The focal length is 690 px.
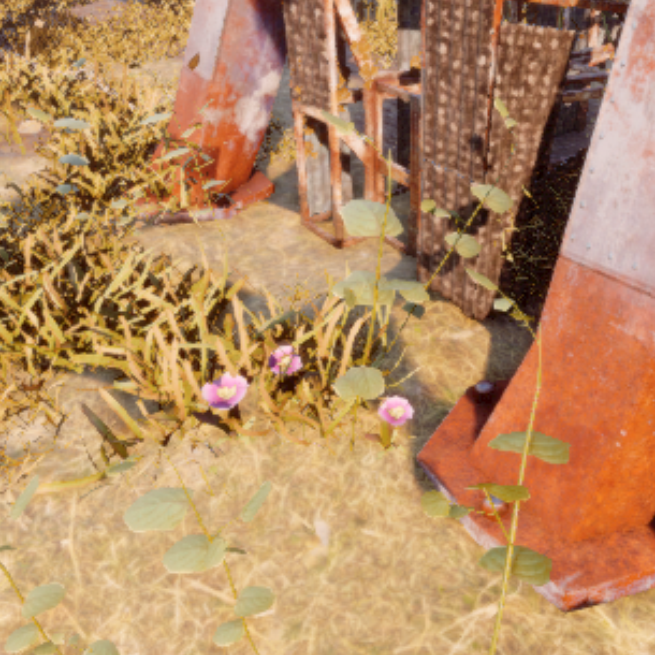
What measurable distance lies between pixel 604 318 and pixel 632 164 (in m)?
1.30

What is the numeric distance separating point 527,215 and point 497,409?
2.65 metres

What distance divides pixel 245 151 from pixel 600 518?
8.35m

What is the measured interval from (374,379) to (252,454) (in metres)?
1.63

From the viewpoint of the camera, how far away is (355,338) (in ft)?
23.6

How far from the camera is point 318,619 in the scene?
18.7ft

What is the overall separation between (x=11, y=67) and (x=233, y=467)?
1201cm

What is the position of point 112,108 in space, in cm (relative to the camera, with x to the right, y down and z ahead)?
(-456, -479, 1509)

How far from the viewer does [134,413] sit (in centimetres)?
735

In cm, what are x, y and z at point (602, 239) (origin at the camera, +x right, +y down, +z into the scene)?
(232, -75, 550)

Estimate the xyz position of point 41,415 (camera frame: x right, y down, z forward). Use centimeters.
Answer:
(-279, 83, 737)

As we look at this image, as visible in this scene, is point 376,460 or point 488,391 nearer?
point 376,460

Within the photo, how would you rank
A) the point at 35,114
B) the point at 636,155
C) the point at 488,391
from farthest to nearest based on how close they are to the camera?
the point at 35,114 > the point at 488,391 > the point at 636,155

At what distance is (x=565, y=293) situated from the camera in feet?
19.1

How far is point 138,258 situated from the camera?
8632 mm

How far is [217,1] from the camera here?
34.4ft

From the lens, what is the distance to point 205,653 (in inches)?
223

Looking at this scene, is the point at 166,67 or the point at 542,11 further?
the point at 166,67

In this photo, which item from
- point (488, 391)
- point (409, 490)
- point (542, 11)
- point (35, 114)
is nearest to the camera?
point (409, 490)

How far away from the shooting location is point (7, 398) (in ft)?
24.8

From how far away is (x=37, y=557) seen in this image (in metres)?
6.25

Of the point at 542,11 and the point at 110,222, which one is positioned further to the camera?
the point at 542,11

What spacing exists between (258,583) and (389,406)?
1.79m
